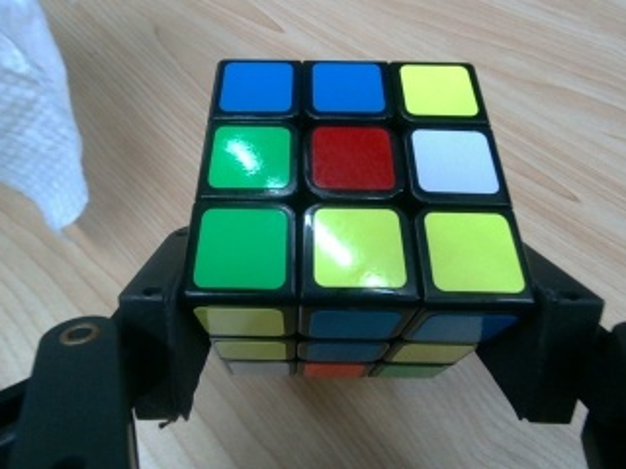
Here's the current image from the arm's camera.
point (562, 317) z-depth (cm): 7
Euclidean point (544, 337)–point (599, 43) (cm): 25
point (403, 231) depth (cm): 7
camera depth of point (227, 36) (cm): 24
point (544, 337) camera depth (cm): 7
point (599, 43) camera depth (cm): 24
camera range to point (186, 219) (cm): 17
depth of point (433, 243) (cm): 7
